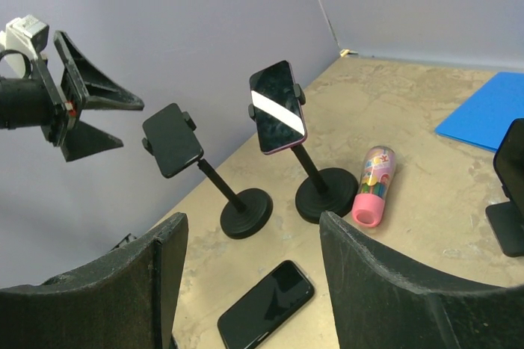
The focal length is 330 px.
With respect to the pink bottle, the phone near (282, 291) is positioned to the left in the frame.
To place the phone at the black stand near (516, 241), the robot would have to move it horizontally to the right in the image.
Considering only the image's vertical axis, the way the pink bottle lies from the black stand near (516, 241) is up.
